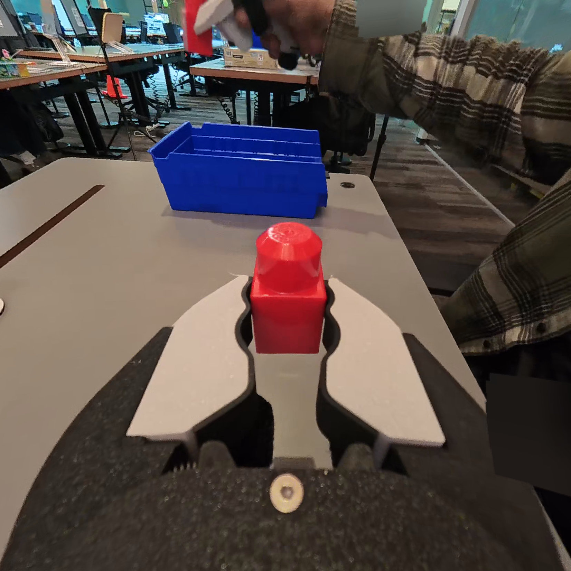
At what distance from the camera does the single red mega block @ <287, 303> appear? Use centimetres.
About 11.4 centimetres from the camera.

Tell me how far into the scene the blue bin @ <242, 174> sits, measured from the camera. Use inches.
It's about 18.4 inches away.

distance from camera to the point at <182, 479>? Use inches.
The depth is 1.9 inches.

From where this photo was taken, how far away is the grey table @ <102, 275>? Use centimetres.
37.9 centimetres.

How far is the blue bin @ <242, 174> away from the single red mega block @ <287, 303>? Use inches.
That's roughly 16.0 inches.

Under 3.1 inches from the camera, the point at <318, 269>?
no

